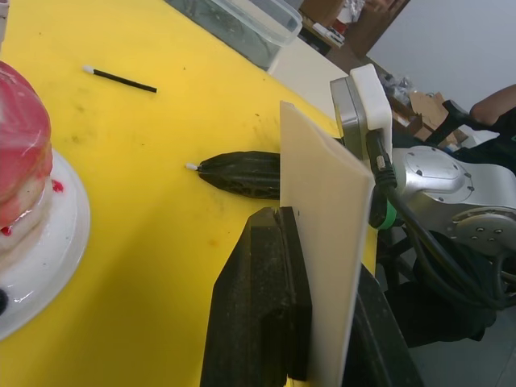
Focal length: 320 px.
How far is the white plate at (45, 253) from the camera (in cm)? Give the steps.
True size ~ 2.3 cm
Opposite edges: (22, 242), (76, 268)
Apparent size = sqrt((76 - 22)**2 + (268 - 242)**2) = 60 px
Distance from the camera = focal length * true size / apparent size = 320 * 2.3 / 60 = 12.3 cm
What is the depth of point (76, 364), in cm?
12.5
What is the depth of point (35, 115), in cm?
11.2
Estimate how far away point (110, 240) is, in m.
0.161
